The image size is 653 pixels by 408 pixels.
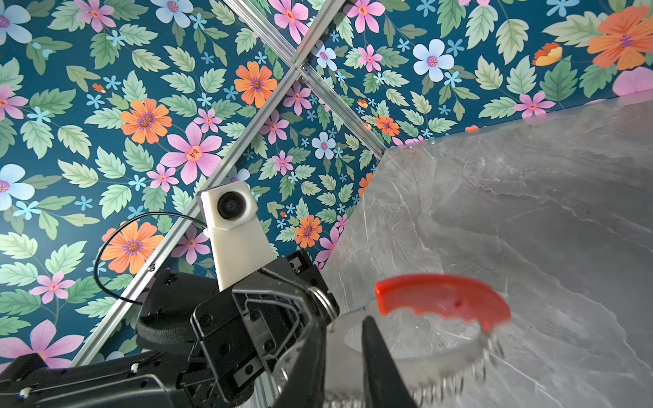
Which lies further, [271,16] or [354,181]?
[354,181]

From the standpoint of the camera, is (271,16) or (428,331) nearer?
(428,331)

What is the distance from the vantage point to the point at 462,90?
502mm

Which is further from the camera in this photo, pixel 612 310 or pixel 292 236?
pixel 292 236

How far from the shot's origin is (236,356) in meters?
0.166

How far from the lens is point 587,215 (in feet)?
0.980

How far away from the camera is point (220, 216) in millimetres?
183

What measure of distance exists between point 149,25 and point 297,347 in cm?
77.4

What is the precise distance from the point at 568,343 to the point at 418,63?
0.506 metres

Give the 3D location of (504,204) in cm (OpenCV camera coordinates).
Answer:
(27.4, 1.3, 39.0)

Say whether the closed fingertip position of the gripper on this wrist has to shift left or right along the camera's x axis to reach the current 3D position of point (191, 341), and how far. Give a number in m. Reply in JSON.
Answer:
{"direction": "left", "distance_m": 0.130}

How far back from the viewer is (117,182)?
0.536 meters

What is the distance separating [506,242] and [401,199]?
10.68 inches

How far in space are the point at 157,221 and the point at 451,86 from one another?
76.6cm

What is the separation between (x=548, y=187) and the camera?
353 mm

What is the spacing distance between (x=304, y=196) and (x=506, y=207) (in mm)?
548

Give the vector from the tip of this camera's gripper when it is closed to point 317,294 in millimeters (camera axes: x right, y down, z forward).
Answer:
(-13, 2, 36)

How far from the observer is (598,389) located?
0.221 metres

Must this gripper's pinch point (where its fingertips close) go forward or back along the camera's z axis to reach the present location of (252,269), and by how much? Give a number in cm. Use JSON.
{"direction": "forward", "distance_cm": 10.8}

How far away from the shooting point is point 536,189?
0.363m

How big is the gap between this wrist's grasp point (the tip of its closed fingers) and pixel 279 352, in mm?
26

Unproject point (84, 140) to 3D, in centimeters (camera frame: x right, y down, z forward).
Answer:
(-57.4, -11.7, 50.9)

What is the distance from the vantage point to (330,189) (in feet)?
2.631

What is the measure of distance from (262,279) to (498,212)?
39.4 centimetres

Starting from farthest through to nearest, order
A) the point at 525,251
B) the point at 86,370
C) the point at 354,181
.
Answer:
the point at 354,181 > the point at 525,251 > the point at 86,370

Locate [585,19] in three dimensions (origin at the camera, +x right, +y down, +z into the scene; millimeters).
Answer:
(336, -230, 315)

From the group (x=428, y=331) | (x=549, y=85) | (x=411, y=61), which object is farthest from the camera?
(x=411, y=61)
